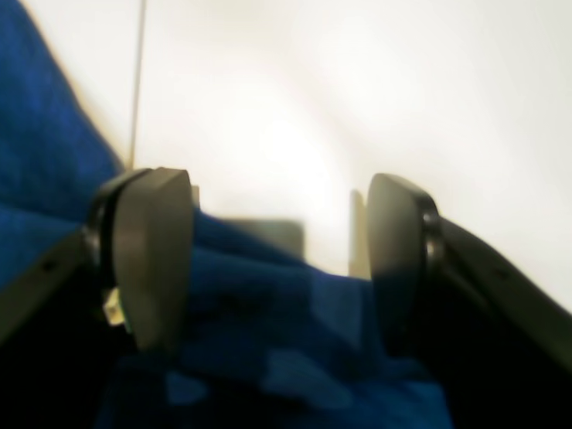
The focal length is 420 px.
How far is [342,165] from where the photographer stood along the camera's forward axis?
14.1cm

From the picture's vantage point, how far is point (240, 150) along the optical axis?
13.7 cm

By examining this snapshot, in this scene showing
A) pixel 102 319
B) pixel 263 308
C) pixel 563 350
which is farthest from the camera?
pixel 263 308

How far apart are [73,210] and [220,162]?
0.05 m

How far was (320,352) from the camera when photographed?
0.400 ft

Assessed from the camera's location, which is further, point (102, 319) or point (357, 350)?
point (357, 350)

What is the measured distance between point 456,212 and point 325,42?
0.07 metres

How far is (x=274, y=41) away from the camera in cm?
13.7

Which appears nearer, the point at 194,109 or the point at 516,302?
the point at 516,302

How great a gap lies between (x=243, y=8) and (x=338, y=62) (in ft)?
0.11

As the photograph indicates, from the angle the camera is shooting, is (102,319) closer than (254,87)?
Yes

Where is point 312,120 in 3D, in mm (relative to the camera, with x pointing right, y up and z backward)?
(8, 30, -140)

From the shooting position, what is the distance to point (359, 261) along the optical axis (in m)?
0.14

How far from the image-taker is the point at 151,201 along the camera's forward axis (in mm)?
86

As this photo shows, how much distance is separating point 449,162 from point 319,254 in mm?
54

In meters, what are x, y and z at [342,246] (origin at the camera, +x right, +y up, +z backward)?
(0.019, -0.011, -0.142)

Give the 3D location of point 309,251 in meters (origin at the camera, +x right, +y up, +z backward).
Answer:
(0.008, -0.013, -0.141)

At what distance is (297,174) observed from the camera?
140 mm

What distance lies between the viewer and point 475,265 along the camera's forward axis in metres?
0.08

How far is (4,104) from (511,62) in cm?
15.8

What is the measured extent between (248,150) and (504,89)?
88mm

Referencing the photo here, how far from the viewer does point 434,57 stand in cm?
14.3

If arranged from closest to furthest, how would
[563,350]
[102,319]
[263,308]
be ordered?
[563,350] < [102,319] < [263,308]
